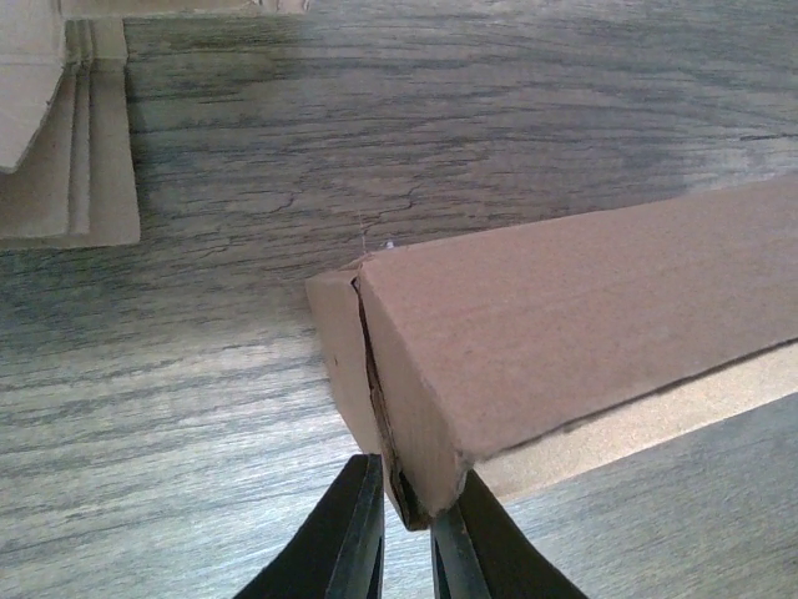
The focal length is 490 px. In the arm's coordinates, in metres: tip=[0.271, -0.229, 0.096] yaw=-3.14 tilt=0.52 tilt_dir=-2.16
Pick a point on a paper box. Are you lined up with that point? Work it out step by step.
Paper box: at (539, 352)
Spot straight below the gripper: (407, 481)
Offset right in the image ~ 0.015 m
Offset up in the image ~ 0.027 m
Image right, in the arm's axes = (cos(yaw), sin(yaw)) = (cos(-3.14), sin(-3.14)) = (-1.000, -0.002)
Image up, in the arm's axes = (-sin(yaw), cos(yaw)) = (0.002, -1.000)
Move = offset right * image right + offset up * image up = 0.015 * (-1.000, -0.002) + 0.027 * (0.002, -1.000) = (-0.015, -0.027) m
Target = tip + move = (0.271, -0.229) + (-0.015, -0.027) = (0.256, -0.256) m
Distance to move = sqrt((-0.015)**2 + (-0.027)**2) = 0.031 m
Lined up (within 0.02 m)? 0.031 >= 0.02, so no
